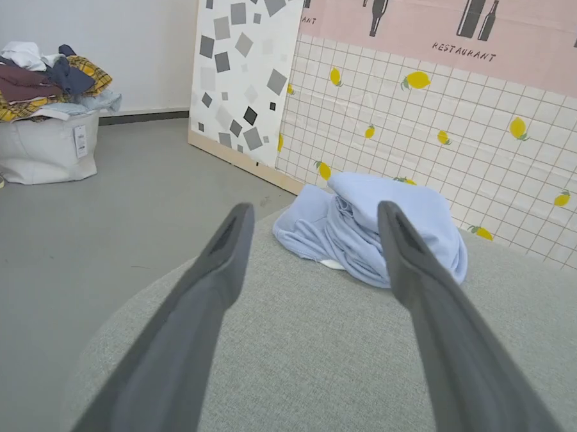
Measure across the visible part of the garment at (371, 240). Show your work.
True size ≈ 13.0 cm
Opposite edges: (362, 281), (385, 179)
Apparent size = sqrt((385 - 362)^2 + (281 - 179)^2) = 105 px
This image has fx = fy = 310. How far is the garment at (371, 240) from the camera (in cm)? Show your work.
Distance = focal length * true size / apparent size = 310 * 13.0 / 105 = 38.4 cm
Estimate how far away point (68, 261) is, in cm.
82.9
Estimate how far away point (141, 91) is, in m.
1.766
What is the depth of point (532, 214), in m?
0.915
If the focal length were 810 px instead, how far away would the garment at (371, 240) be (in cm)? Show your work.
Distance = focal length * true size / apparent size = 810 * 13.0 / 105 = 100.3 cm
